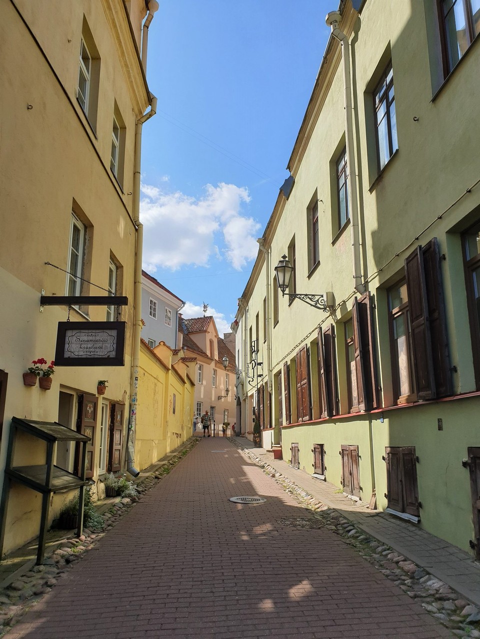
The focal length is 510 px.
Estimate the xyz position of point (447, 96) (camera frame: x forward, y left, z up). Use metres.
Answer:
(5.66, -2.29, 2.47)

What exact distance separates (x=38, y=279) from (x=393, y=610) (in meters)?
4.93

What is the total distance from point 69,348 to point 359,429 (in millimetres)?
4878

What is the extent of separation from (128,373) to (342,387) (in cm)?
462

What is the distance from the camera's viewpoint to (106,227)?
9.32m

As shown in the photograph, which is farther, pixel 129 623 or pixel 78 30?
pixel 78 30

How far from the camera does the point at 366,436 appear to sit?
26.4 feet

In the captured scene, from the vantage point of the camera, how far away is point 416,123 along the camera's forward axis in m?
6.43

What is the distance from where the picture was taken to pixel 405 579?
4562 millimetres

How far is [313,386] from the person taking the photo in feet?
38.6

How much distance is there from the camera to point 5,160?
521 centimetres

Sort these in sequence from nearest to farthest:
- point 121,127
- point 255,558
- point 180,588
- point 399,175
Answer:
point 180,588 < point 255,558 < point 399,175 < point 121,127

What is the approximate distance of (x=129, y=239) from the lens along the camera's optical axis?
11.6m

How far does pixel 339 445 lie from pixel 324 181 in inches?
222

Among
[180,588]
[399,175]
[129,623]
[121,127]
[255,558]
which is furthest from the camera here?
[121,127]

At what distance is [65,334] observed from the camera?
6.04m

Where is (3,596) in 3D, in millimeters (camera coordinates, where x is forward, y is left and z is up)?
(4098, 1894, -2218)

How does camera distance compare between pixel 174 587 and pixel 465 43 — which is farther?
pixel 465 43

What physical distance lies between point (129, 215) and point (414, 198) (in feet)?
23.0

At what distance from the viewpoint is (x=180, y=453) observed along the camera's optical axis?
19.6m

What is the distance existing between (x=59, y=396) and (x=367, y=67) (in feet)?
23.3

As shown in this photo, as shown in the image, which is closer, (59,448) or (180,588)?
(180,588)

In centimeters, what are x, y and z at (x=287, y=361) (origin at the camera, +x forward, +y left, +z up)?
(1545, -144, -126)
